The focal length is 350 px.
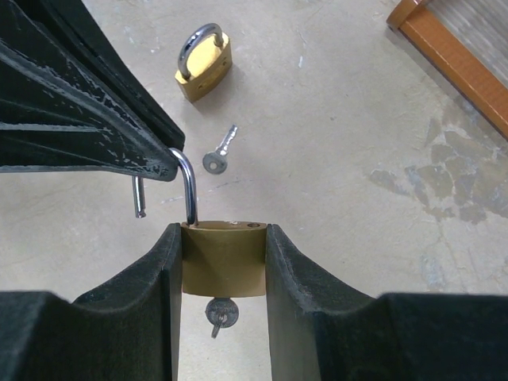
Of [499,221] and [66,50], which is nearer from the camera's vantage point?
[66,50]

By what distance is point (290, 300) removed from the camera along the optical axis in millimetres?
83

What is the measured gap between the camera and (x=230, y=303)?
0.154 meters

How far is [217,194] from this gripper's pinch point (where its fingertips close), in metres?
0.127

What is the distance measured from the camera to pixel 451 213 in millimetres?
275

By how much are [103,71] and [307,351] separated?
0.105 m

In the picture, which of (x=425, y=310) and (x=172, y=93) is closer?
(x=425, y=310)

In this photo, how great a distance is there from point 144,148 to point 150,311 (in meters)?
0.071

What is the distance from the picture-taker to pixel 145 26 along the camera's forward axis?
286 millimetres

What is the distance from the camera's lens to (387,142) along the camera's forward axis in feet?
0.917

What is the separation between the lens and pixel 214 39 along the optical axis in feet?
0.777

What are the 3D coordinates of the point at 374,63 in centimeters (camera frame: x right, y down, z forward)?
(9.6, -10.2, 28.5)

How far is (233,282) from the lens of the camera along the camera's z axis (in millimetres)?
145

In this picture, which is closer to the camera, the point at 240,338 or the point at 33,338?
the point at 33,338

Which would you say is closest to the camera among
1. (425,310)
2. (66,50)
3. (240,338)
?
(425,310)

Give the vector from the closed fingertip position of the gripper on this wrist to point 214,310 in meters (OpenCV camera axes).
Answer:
(-0.006, 0.037, 0.008)

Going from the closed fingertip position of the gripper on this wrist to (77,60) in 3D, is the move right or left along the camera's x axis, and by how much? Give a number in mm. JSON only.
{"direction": "left", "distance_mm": 43}

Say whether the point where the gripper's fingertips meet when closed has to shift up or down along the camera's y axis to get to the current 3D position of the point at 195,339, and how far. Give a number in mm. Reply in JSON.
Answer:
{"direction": "down", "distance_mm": 99}

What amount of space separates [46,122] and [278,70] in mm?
207

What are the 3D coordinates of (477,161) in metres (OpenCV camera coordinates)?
(0.173, -0.022, 0.279)

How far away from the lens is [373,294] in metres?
0.269

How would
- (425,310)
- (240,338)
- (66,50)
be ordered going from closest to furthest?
(425,310) → (66,50) → (240,338)

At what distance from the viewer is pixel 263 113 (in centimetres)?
28.0

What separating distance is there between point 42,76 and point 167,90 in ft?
0.637

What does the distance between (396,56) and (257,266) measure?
228 millimetres

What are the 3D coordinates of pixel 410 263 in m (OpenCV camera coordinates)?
(0.120, 0.056, 0.271)

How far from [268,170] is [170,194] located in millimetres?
81
